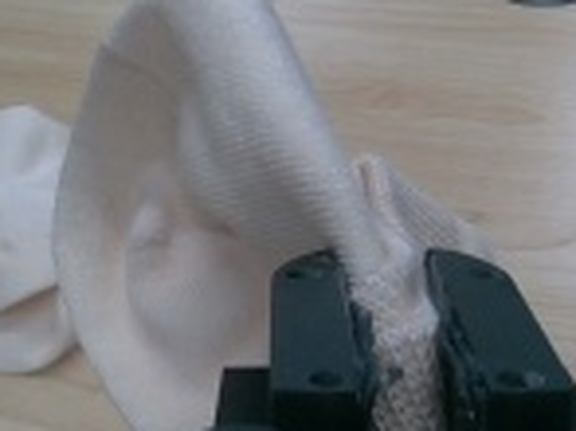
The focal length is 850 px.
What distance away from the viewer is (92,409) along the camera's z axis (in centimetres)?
23.7

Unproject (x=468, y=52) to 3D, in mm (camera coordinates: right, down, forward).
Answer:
(74, -66, 351)

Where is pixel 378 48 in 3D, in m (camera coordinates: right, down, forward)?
(0.038, -0.069, 0.360)

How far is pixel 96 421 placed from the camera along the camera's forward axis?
234mm

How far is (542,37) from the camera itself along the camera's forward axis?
0.353 m

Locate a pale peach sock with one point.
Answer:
(213, 182)

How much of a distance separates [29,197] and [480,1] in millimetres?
215

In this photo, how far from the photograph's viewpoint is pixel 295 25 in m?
0.381

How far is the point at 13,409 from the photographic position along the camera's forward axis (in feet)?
0.788

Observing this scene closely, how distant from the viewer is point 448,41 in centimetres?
35.9

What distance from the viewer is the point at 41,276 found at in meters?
0.251

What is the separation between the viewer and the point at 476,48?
0.352 meters
